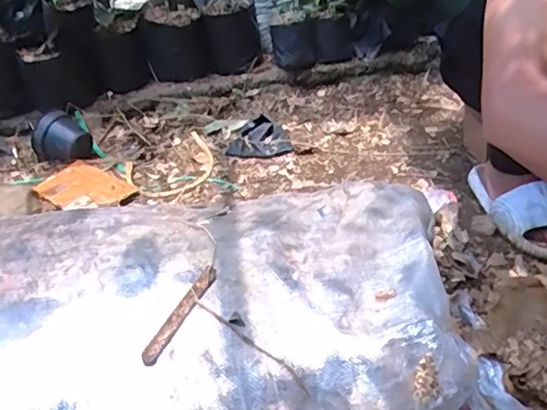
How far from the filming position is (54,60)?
135.3 centimetres

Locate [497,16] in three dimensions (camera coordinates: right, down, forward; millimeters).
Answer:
(277, -233, 675)

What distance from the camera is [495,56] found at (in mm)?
666

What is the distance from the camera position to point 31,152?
1336mm

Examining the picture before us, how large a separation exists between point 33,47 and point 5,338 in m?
0.976

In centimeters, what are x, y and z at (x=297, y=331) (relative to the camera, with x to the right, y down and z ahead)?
(2.8, 14.9, 63.9)

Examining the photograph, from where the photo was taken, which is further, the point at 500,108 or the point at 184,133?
the point at 184,133

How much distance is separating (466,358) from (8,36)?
1287mm

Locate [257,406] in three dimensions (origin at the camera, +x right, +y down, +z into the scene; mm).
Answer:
(-17, 217, 585)

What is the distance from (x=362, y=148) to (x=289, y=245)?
61.2 centimetres

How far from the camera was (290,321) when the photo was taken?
2.121ft

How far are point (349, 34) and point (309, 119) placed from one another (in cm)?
30.4

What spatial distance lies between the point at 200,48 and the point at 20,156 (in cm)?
52.9

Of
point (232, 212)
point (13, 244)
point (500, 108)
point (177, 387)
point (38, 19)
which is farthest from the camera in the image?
point (38, 19)

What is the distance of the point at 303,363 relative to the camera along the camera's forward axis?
616mm

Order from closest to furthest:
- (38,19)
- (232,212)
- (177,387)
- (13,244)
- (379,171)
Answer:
1. (177,387)
2. (13,244)
3. (232,212)
4. (379,171)
5. (38,19)

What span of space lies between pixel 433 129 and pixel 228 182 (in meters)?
0.521

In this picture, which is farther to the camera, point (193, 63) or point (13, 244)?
point (193, 63)

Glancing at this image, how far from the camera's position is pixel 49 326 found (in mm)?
615

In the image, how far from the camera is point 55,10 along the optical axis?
51.13 inches

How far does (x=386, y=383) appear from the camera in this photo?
60.4 centimetres

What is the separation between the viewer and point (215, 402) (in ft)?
1.914

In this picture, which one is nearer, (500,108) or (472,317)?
(500,108)
